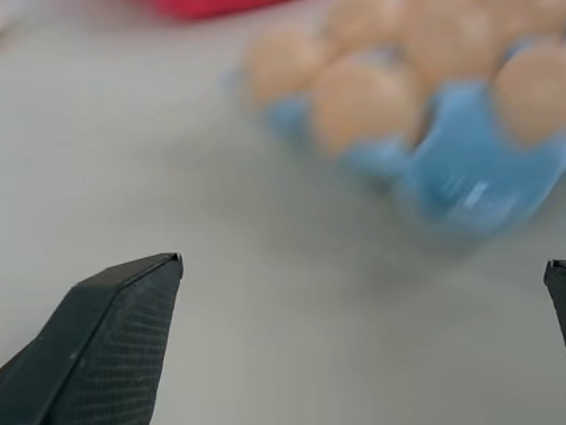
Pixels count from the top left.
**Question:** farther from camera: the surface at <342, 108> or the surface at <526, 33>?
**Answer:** surface at <526, 33>

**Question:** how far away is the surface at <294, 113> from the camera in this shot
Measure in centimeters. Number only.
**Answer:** 20.0

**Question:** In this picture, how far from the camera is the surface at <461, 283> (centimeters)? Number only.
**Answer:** 15.1

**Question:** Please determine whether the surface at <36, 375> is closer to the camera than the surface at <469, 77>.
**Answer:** Yes

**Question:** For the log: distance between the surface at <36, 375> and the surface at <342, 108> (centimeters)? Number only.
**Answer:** 14.1

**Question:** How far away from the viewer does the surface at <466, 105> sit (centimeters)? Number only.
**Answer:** 18.5

